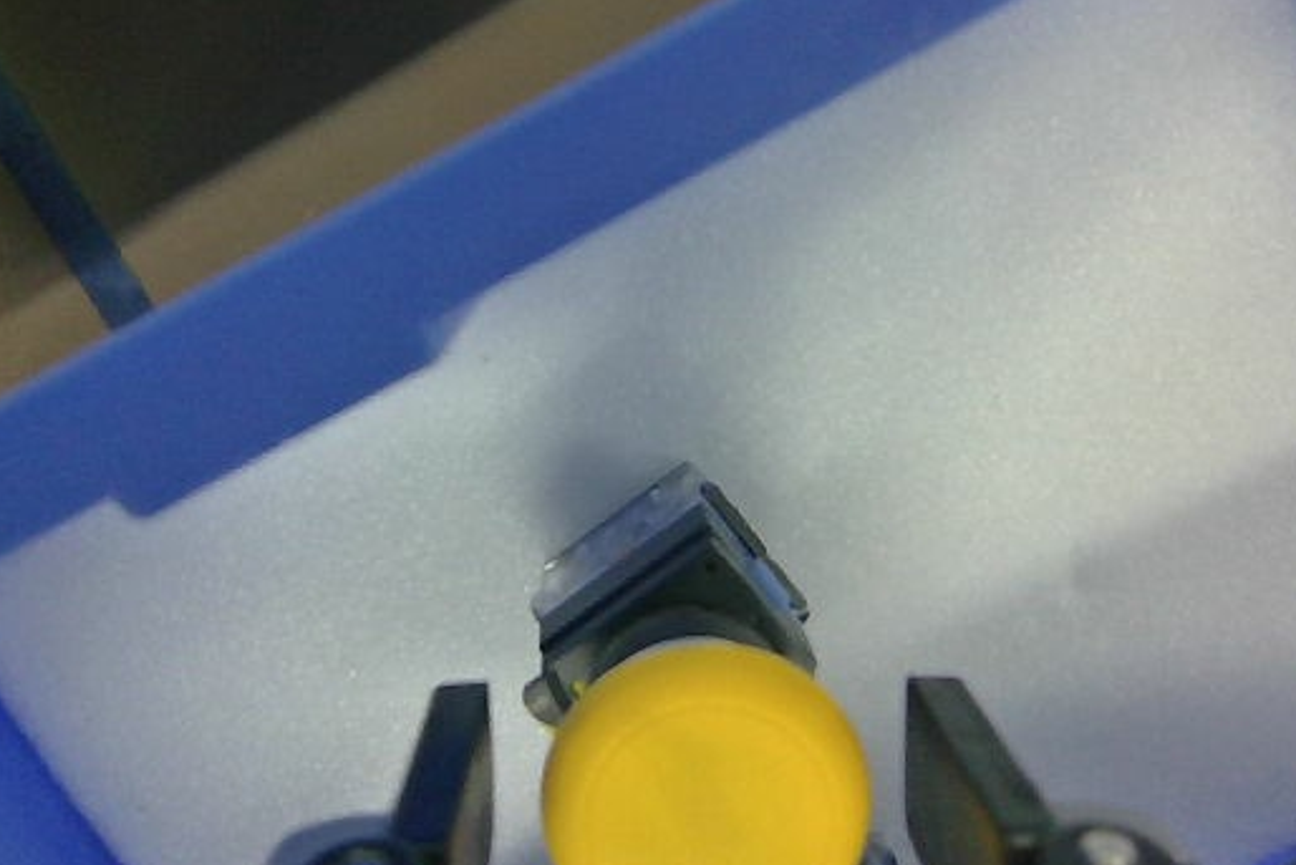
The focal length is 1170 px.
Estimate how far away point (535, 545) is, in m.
0.21
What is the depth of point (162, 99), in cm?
22.6
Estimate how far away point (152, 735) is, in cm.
21.5
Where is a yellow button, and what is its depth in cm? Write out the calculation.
Position in the image: (709, 795)
Edge pixels: (545, 781), (868, 781)
Size in pixels = 868 - 545 = 323 px
Actual size ≈ 3.5 cm
Depth = focal length × actual size / size in pixels = 1170 × 3.5 / 323 = 12.7 cm
